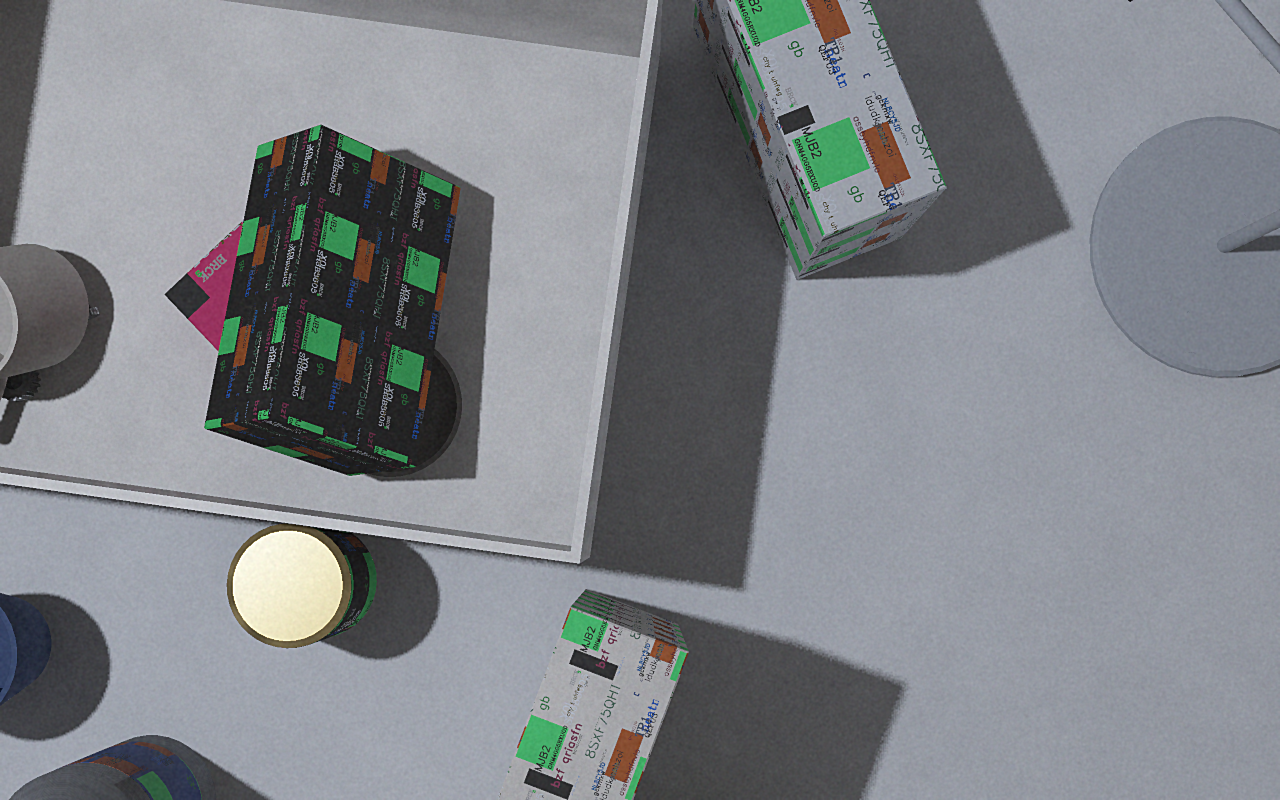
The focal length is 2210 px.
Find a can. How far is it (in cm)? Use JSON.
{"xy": [300, 584], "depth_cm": 116.5}
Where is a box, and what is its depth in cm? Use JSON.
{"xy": [334, 304], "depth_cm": 117.7}
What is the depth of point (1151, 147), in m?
1.287
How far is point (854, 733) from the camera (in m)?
1.281
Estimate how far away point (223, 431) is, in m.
1.180
